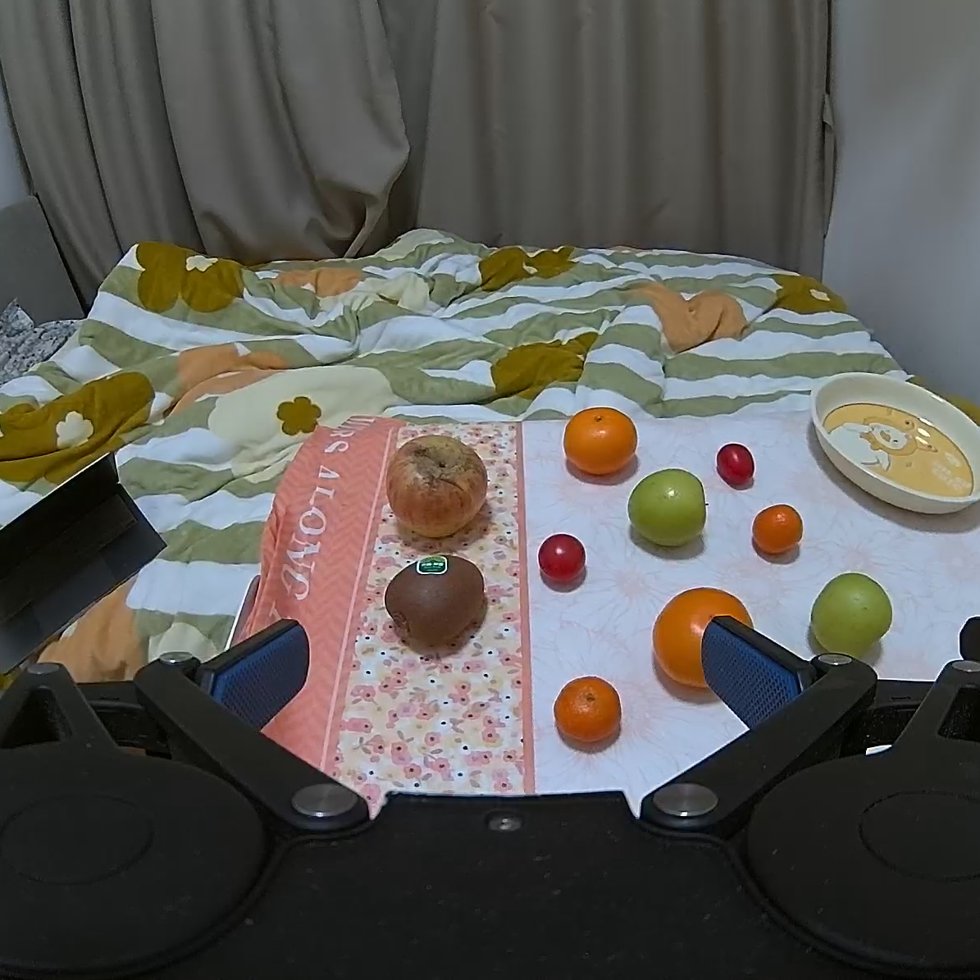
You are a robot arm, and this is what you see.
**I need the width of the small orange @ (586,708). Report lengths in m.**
0.035

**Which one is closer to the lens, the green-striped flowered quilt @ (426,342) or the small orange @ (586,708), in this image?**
small orange

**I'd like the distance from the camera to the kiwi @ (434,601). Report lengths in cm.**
35.1

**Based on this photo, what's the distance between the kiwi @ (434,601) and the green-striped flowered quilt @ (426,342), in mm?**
750

